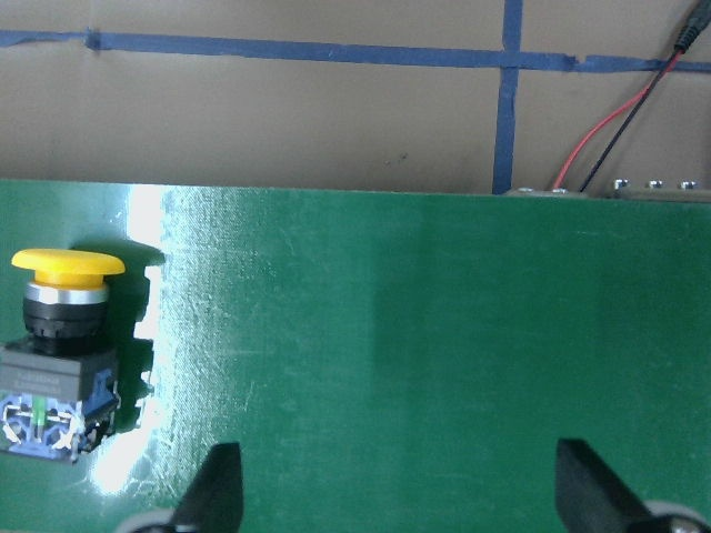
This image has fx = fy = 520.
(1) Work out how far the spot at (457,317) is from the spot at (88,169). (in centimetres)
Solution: 22.4 centimetres
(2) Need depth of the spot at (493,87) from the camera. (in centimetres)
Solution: 28.9 centimetres
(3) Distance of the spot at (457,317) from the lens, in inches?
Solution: 8.6 inches
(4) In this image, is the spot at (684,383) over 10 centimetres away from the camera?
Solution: Yes
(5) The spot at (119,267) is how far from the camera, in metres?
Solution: 0.221 metres
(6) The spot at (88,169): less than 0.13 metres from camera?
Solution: No
